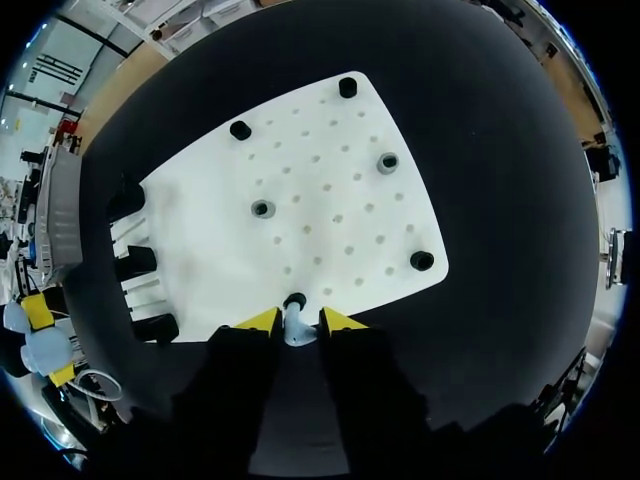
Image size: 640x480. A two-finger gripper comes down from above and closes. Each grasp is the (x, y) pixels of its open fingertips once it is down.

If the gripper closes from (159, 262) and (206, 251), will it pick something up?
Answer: No

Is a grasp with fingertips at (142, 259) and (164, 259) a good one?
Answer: Yes

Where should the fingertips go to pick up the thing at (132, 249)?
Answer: [[142, 233], [163, 283]]

